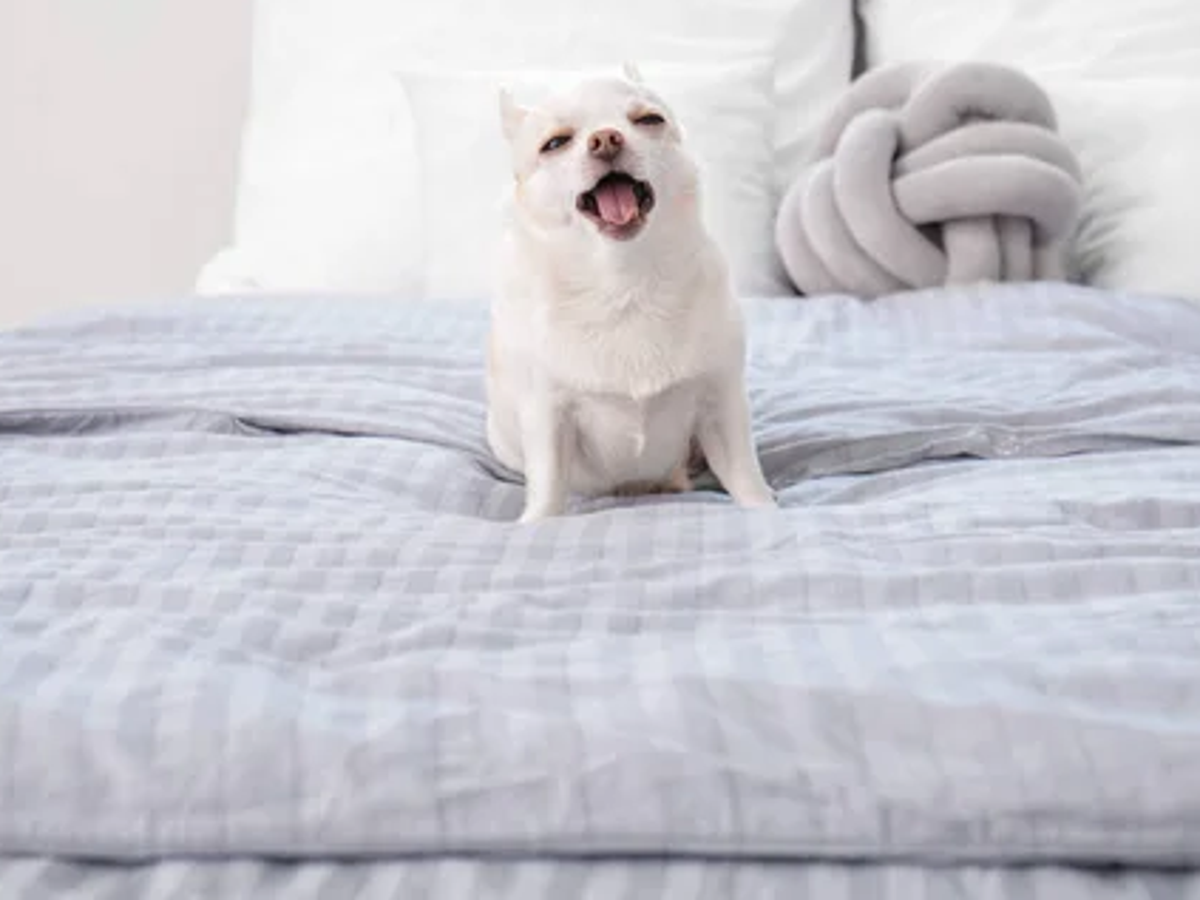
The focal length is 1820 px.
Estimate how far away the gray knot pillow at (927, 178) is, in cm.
190.4
